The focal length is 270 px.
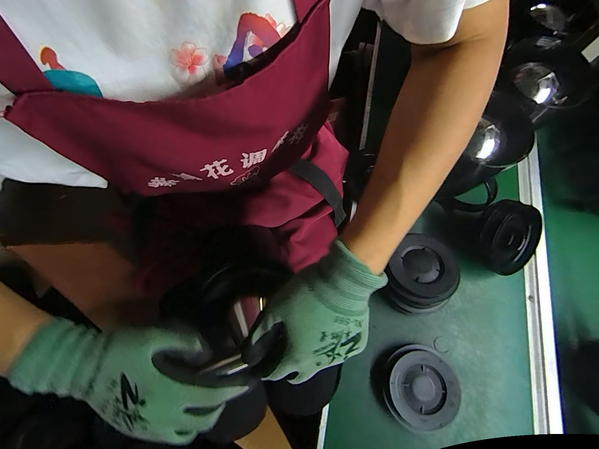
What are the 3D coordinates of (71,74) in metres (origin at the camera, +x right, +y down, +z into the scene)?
(-0.137, -0.090, 0.162)

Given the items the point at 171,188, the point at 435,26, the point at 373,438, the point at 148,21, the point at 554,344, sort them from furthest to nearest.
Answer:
the point at 554,344 → the point at 373,438 → the point at 171,188 → the point at 435,26 → the point at 148,21

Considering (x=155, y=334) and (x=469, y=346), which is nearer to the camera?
(x=155, y=334)

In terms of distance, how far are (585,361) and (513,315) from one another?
0.417 feet

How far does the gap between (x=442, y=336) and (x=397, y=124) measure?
15.57 inches

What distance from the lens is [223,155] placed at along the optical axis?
252mm

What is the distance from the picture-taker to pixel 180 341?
24.4 cm

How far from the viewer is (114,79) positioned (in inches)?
6.79

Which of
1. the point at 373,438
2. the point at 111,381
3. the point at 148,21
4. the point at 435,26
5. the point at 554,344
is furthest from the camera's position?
the point at 554,344

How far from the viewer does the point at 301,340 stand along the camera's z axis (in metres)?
0.22

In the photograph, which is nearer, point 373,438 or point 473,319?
point 373,438

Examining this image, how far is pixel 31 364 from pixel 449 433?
0.55 m

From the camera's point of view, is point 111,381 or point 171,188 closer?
point 111,381

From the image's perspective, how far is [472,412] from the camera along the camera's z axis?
0.44 meters

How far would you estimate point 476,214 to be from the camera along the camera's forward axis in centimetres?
48.5

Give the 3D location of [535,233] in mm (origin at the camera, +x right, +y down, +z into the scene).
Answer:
(400, 15, 464)

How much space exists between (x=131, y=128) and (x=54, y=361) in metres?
0.20

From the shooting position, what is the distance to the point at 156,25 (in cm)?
16.0

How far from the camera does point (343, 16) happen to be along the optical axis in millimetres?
220

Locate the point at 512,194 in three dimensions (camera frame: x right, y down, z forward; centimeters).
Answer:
(43.3, -6.1, 55.5)

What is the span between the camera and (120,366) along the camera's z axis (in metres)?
0.22

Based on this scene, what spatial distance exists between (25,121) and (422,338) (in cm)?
55.9

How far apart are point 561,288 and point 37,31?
0.77 meters
